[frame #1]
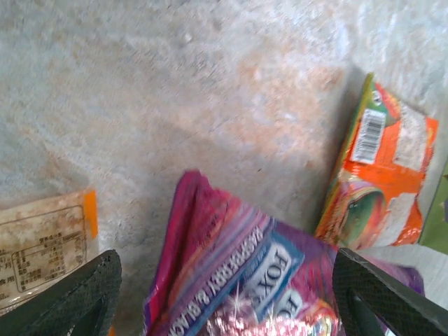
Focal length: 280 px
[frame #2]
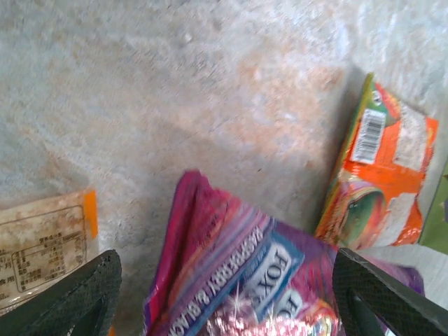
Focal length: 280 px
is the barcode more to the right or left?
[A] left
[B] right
B
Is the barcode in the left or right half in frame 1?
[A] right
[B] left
A
